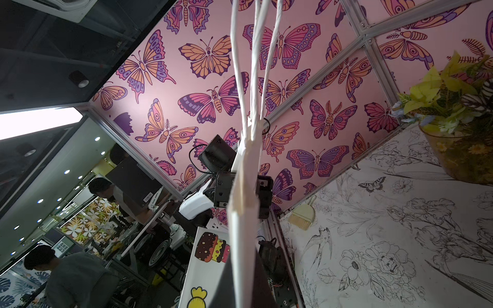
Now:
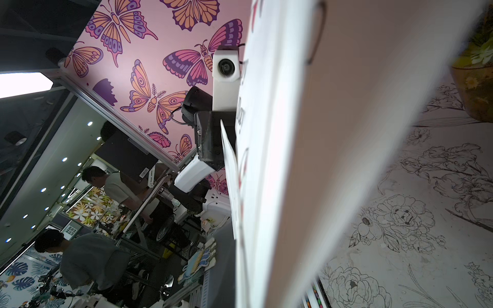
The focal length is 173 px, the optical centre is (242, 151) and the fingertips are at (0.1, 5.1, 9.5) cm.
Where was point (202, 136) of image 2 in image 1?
[217, 188]
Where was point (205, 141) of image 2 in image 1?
[218, 190]
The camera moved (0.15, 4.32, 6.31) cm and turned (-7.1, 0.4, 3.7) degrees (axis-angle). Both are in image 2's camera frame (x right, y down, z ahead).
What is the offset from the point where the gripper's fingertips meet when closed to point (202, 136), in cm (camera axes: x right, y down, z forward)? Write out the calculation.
In image 1: (217, 188)
Lens distortion: small, but non-square pixels can throw off triangulation
Estimated depth ≈ 23.8 cm
Right of the camera ≈ -5.4 cm
Down from the camera ≈ -1.9 cm
Offset = (right, down, depth) - fingertips = (-5.4, -1.9, 23.8) - (0.1, 5.1, 9.5) = (-5.5, -7.0, 14.3) cm
Between the fingers? no
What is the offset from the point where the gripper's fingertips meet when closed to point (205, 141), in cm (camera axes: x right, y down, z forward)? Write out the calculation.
In image 1: (218, 190)
Lens distortion: small, but non-square pixels can throw off triangulation
Estimated depth ≈ 24.3 cm
Right of the camera = (x - centre x) * depth / focal length = (205 - 242) * 24.3 / 173 = -5.2 cm
Down from the camera = (y - centre y) * depth / focal length = (141 - 151) * 24.3 / 173 = -1.4 cm
Offset = (right, down, depth) - fingertips = (-5.2, -1.4, 24.3) - (0.1, 5.1, 9.5) = (-5.3, -6.5, 14.8) cm
Between the fingers? no
